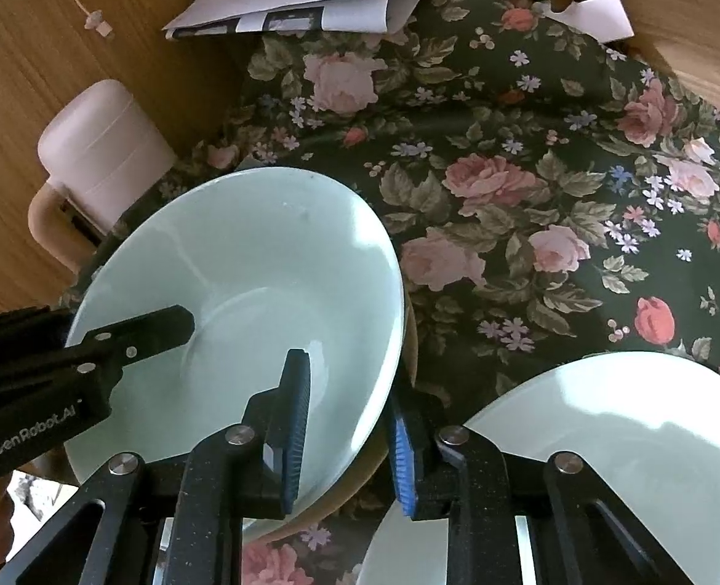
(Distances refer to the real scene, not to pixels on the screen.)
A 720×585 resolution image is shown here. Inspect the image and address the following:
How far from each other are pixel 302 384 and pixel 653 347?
0.556ft

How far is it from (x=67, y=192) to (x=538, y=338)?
297mm

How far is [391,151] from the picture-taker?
25.8cm

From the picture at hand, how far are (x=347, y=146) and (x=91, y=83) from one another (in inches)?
8.46

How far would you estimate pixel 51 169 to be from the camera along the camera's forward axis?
7.05 inches

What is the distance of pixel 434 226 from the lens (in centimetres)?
22.1

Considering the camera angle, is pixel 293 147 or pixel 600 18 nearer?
pixel 600 18

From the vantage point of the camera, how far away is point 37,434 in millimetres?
70

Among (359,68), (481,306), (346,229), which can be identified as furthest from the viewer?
(359,68)

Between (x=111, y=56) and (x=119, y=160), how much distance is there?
0.362 ft

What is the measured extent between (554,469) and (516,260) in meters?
0.146

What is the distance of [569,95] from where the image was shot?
19.9cm

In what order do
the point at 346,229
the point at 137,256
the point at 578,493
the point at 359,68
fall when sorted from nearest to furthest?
the point at 578,493 → the point at 346,229 → the point at 137,256 → the point at 359,68

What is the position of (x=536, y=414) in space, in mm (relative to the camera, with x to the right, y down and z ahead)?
(65, 45, 125)

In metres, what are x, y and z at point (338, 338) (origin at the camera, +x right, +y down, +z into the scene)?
(-0.008, 0.018, 0.149)

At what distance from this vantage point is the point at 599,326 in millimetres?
165

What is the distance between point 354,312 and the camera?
0.144m

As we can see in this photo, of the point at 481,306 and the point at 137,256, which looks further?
the point at 481,306

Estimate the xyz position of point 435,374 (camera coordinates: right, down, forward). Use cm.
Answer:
(3.6, 3.9, 17.4)

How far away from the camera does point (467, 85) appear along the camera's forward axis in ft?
0.700

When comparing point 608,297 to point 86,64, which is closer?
point 608,297

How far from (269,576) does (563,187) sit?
27.1 cm

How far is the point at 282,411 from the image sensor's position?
87 mm
